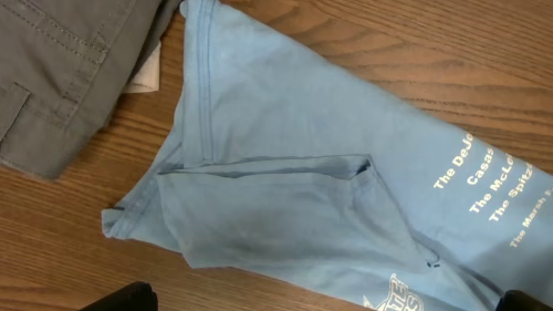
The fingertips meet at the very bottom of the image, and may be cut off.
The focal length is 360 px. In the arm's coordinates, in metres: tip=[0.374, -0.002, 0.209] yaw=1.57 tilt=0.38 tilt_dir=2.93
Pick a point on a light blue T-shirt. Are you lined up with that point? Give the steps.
Light blue T-shirt: pixel (313, 186)
Where the gripper would land: (306, 195)
Error right in the picture ~ 0.005 m
Error up in the picture ~ 0.008 m
Picture right, in the arm's axes = (cos(yaw), sin(yaw)) = (cos(1.57), sin(1.57)) = (0.001, 1.000)
Picture up, in the arm's axes = (-sin(yaw), cos(yaw)) = (-1.000, 0.001)
Move = error right * picture right + error up * picture up = 0.005 * (0.001, 1.000) + 0.008 * (-1.000, 0.001) = (-0.008, 0.005) m
Goal = tip + move = (0.374, -0.002) + (-0.008, 0.005) = (0.366, 0.003) m
Distance to move = sqrt((-0.008)**2 + 0.005**2) = 0.009 m
Lined up (within 0.02 m)? 0.009 < 0.02, so yes
